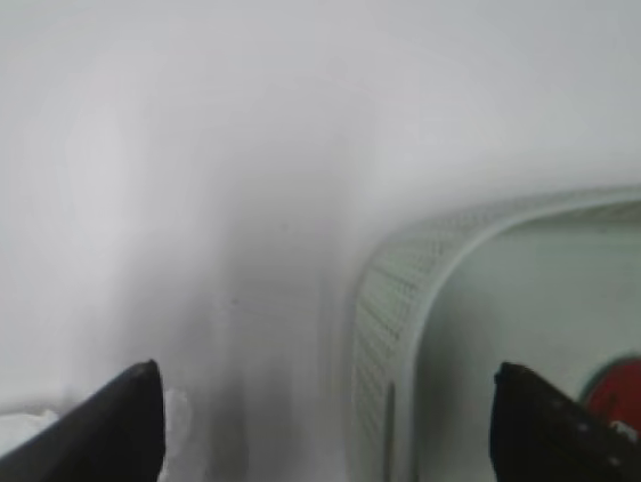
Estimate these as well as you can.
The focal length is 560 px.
> How far is the fingertip position from the cola located at [634, 394]?
5.8 inches
